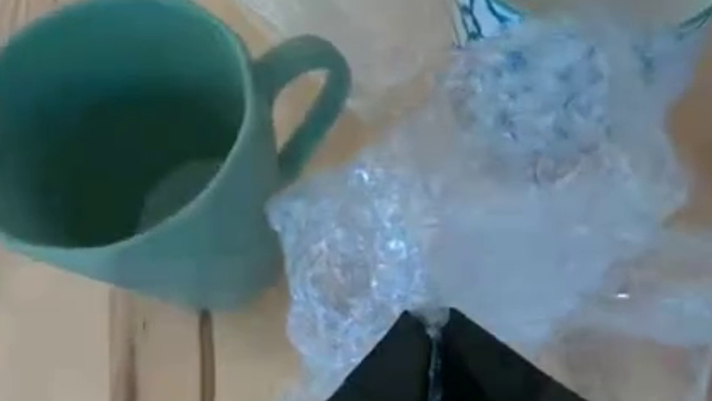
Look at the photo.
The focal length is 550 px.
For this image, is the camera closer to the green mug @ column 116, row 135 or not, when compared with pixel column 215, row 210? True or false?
false
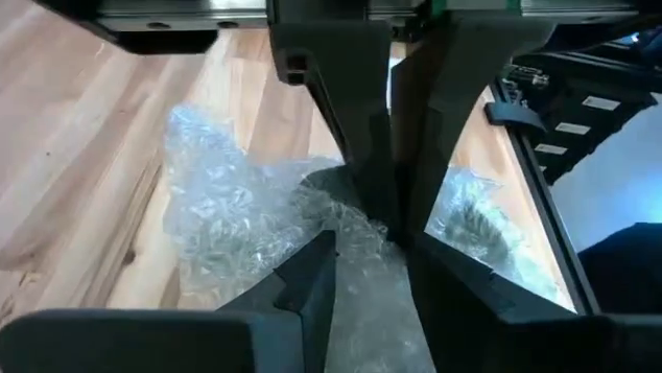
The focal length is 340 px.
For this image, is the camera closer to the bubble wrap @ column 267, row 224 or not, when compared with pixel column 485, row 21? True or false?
false
